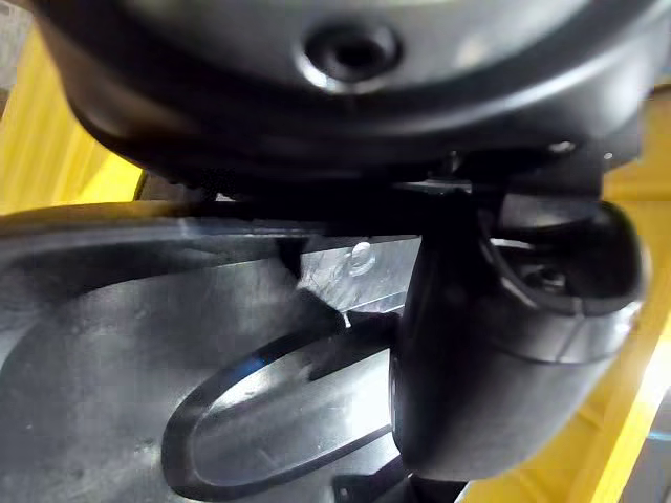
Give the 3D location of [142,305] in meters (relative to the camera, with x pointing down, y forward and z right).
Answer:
(0.008, 0.066, -0.044)

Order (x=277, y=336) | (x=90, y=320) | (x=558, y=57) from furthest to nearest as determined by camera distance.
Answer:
1. (x=277, y=336)
2. (x=90, y=320)
3. (x=558, y=57)

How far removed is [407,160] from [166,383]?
75mm

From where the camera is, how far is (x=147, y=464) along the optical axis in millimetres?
82

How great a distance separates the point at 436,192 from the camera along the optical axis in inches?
2.48

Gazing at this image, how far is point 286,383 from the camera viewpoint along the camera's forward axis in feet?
0.315

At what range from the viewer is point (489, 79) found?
1.66 inches

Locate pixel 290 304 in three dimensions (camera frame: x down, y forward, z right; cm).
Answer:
(1.0, 8.5, -1.6)

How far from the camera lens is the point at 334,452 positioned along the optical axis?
0.392 feet

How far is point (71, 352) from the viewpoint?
0.207ft

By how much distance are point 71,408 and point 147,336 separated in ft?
0.071

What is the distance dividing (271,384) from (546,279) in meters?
0.077

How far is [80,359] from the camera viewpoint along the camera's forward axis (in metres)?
0.065

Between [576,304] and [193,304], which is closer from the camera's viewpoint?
[576,304]

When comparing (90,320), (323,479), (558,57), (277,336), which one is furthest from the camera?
(323,479)

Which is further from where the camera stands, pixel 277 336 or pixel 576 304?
pixel 277 336

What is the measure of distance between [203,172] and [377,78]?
0.037 metres

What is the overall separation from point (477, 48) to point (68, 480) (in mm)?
118

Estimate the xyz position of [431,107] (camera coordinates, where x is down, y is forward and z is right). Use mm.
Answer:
(-23, 45, 12)

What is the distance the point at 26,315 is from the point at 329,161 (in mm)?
61

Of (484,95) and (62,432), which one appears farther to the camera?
(62,432)

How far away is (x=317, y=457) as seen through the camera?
0.381 ft

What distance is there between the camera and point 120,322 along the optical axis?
0.065m
